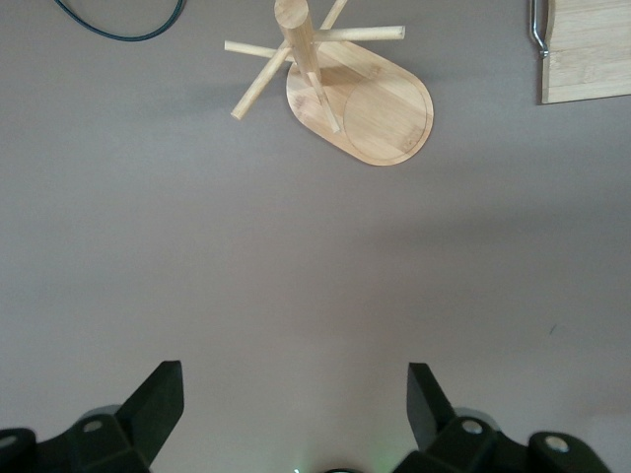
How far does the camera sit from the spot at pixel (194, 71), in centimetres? 55.0 centimetres
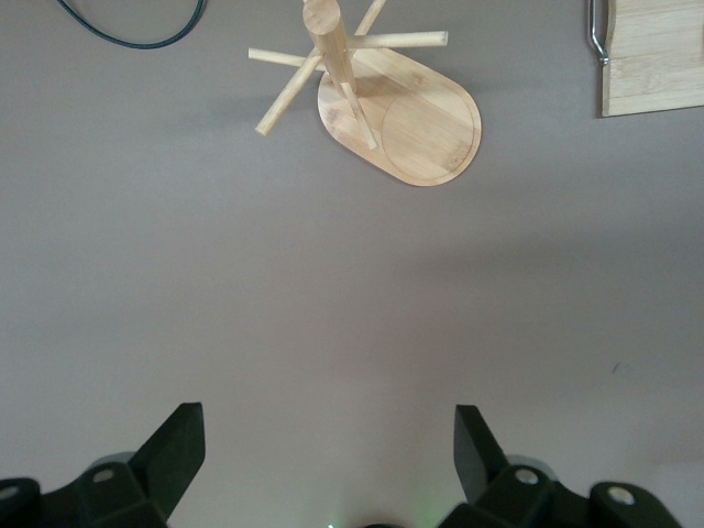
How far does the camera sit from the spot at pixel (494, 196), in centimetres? 57.7 centimetres
